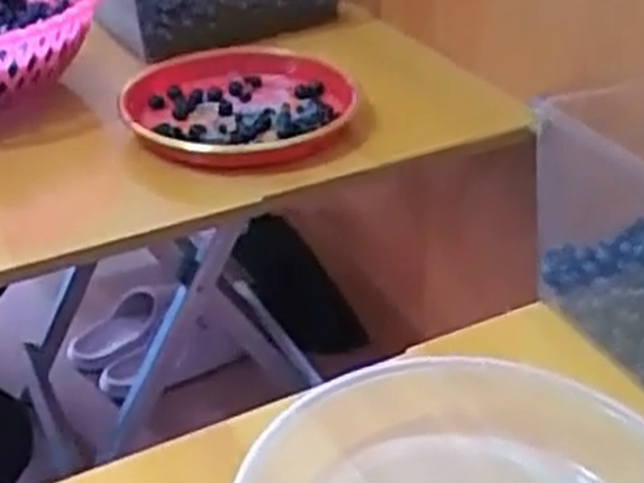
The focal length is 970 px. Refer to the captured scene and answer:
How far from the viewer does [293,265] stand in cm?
154.3

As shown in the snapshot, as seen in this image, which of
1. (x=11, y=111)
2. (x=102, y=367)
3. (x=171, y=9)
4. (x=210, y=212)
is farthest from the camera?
(x=102, y=367)

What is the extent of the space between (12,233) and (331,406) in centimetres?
50.3

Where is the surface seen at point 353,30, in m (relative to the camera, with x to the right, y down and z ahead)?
(0.038, -0.258, 1.179)

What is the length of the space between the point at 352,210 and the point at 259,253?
0.522ft

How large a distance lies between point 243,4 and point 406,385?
0.66 meters

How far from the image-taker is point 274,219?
1.47 m

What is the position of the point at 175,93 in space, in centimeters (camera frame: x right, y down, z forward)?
(-14.8, -15.0, 96.9)

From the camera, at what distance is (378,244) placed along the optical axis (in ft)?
5.14

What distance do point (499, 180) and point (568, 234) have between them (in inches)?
30.37

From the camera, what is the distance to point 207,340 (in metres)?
1.38

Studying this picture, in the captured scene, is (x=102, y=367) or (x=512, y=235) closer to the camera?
(x=102, y=367)

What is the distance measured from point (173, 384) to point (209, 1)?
0.56 meters

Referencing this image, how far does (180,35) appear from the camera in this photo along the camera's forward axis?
109.2 cm

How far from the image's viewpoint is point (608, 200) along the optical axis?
658 millimetres

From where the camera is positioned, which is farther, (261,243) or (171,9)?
(261,243)

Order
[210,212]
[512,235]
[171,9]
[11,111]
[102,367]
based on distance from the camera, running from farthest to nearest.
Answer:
[512,235] > [102,367] > [171,9] > [11,111] > [210,212]

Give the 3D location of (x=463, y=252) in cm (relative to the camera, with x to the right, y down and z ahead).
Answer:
(22.7, 1.8, 157.7)

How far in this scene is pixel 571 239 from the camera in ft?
2.22

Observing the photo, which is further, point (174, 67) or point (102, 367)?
point (102, 367)

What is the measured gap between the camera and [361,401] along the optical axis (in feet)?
1.75

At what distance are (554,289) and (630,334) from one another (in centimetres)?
6.9

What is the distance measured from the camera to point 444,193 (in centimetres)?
146.6
